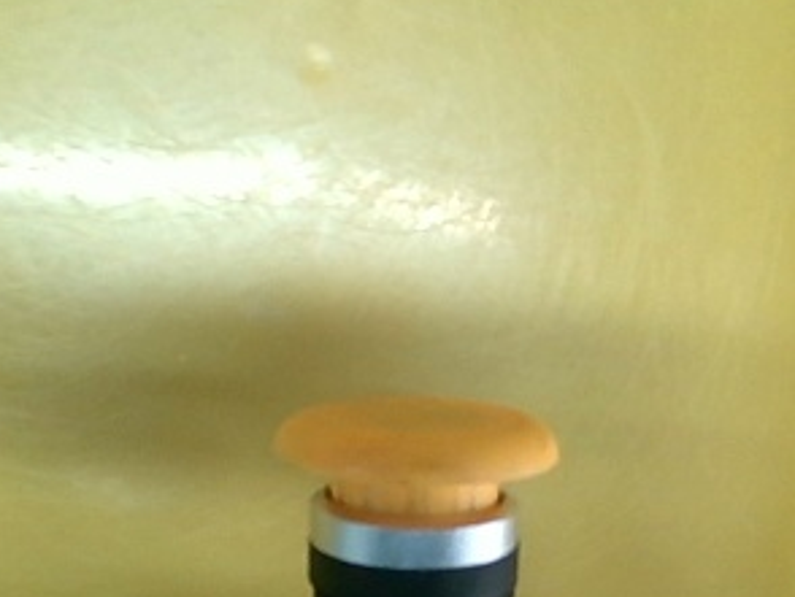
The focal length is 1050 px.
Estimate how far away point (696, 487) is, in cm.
21.2
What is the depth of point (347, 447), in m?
0.152
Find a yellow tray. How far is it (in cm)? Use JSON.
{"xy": [93, 109], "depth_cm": 18.3}
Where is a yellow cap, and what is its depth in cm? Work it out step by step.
Position in the image: (417, 460)
Edge pixels: (290, 460), (555, 460)
Apparent size = 555 − 290 = 265 px
Real size ≈ 4.0 cm
Depth = focal length × real size ÷ apparent size = 1050 × 4.0 ÷ 265 = 15.8 cm
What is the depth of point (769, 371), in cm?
21.2
